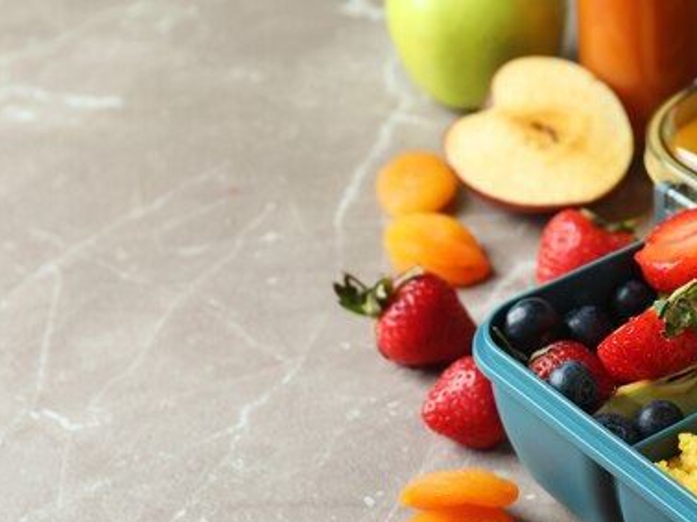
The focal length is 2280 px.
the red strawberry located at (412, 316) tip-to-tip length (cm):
5.0
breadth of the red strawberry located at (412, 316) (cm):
3.2
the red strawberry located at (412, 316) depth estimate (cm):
76.8
